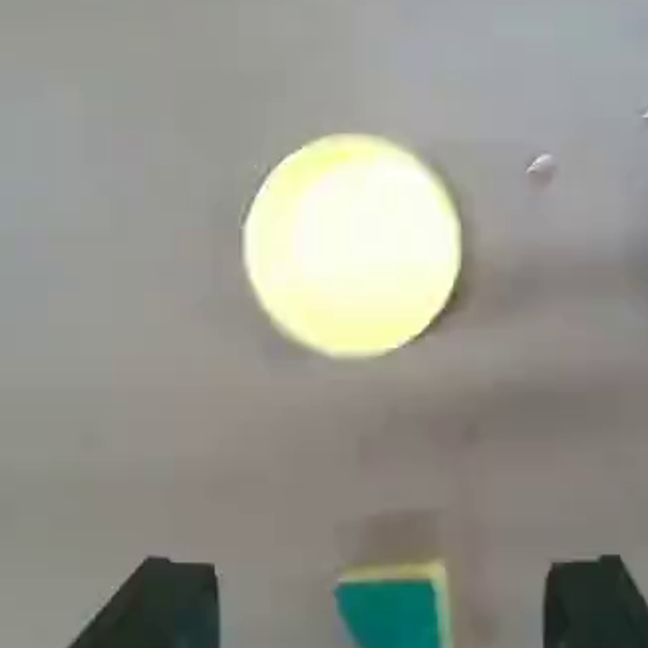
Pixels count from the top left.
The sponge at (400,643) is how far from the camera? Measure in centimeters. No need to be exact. Around 49 cm.
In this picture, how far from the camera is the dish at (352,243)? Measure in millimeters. The dish at (352,243) sits about 459 mm away.
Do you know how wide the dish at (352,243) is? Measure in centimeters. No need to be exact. Looks like 12 cm.
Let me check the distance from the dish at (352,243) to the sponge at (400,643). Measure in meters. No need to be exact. I get 0.26 m.
